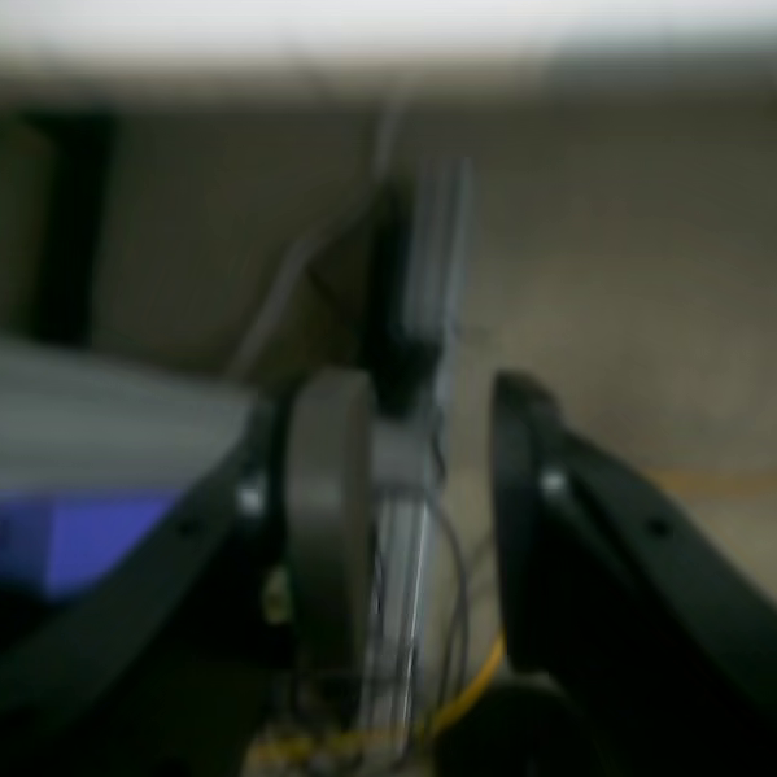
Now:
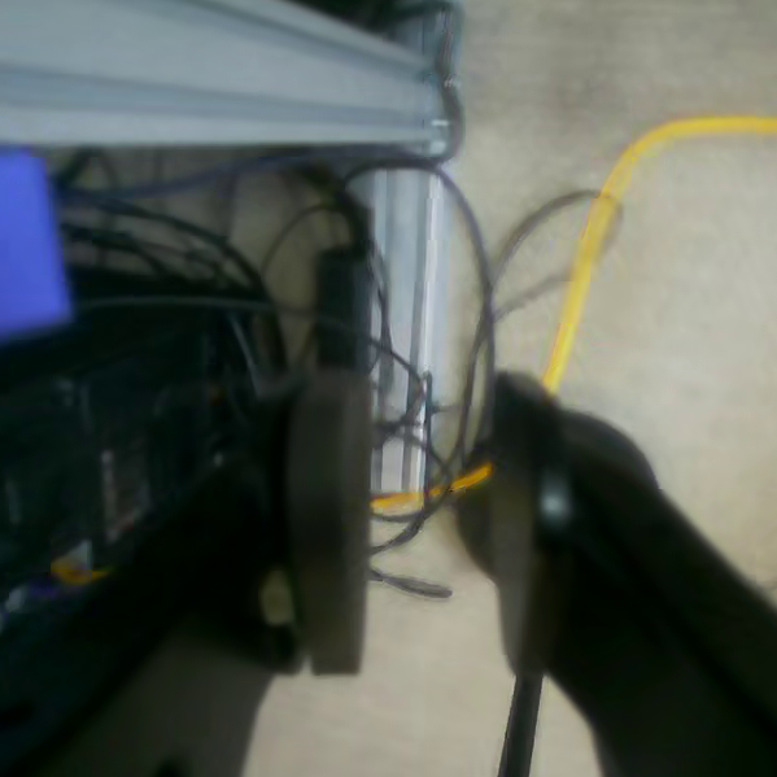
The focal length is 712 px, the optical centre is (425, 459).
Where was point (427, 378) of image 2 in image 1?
[413, 644]
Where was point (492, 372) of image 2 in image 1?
[467, 650]
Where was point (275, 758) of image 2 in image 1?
out of view
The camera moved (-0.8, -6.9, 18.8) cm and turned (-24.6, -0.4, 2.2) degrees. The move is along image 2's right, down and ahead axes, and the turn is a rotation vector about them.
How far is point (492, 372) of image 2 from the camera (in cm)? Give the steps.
Same point in image 1: (467, 650)
Lens distortion: small
With the camera's turn undone = (467, 650) rotated by (24.6, 0.4, -2.2) degrees = (472, 337)
Disparity in y = 337 − 372 = -35 px
Pixels from centre = 337 − 459 = -122 px
Depth = (focal length × move down − pixels from centre × move ahead) / disparity = (712 × (-6.9) − (-122) × 18.8) / (-35) = (-4912.8 − (-2293.6)) / (-35) = -2619.2 / (-35) = 74.8 cm
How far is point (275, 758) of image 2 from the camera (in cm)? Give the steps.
Same point in image 1: out of view, so can't triangulate
Estimated depth ≈ 108.7 cm
